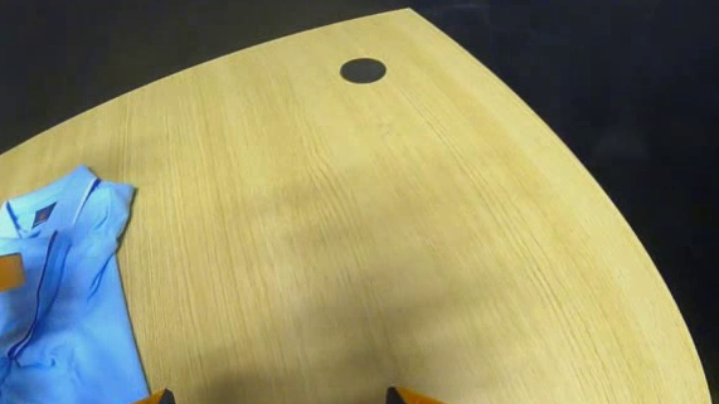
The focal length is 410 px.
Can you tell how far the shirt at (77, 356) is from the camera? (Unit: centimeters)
I'd say 25.5 cm.

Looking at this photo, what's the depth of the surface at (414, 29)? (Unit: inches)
It's about 20.7 in away.

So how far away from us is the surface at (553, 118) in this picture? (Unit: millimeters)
740 mm.

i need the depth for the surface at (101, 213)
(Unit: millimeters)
The depth is 332 mm.

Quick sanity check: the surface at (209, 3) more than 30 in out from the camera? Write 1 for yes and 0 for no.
0

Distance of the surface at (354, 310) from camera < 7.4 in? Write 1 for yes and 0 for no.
0

